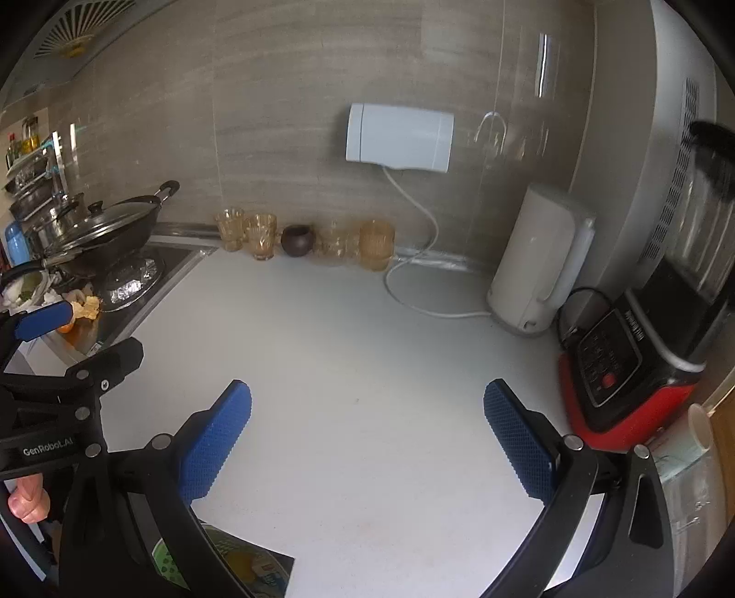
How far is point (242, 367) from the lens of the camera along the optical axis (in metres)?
0.38

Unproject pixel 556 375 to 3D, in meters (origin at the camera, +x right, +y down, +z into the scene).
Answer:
(0.328, 0.123, 0.396)

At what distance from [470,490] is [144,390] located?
0.47 meters

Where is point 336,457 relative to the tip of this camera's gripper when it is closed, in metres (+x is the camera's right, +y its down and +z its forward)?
(-0.036, 0.142, 0.165)

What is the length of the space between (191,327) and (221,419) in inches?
17.04

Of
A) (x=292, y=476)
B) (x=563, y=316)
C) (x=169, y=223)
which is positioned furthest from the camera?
(x=169, y=223)

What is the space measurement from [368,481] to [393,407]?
0.11 metres

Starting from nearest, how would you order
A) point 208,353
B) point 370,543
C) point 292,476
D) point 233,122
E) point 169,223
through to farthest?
point 370,543 < point 292,476 < point 208,353 < point 233,122 < point 169,223

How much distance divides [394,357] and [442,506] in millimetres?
227

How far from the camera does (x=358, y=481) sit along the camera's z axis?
0.898 feet

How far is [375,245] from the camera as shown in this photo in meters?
0.56

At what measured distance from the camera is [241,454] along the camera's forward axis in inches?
11.09

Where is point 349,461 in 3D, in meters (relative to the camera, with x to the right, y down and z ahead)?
(-0.019, 0.183, 0.292)

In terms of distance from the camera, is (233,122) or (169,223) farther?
(169,223)

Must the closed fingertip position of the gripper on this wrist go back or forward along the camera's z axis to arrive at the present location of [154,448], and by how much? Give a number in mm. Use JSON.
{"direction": "back", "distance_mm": 71}

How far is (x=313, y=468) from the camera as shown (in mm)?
282

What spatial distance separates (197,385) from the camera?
346mm

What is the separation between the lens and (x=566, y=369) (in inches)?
14.51

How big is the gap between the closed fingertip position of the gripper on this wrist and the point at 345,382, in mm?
262

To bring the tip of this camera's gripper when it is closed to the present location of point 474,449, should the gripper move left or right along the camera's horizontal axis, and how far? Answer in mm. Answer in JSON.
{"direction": "right", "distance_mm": 136}

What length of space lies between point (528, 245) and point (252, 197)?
0.59 metres

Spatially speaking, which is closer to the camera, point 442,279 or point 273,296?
point 273,296

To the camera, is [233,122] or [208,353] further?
[233,122]

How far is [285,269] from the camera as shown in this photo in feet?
1.90

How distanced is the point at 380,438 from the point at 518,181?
0.52 m

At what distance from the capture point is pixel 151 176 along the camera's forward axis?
583 mm

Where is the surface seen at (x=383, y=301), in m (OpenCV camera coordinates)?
(0.031, -0.003, 0.517)
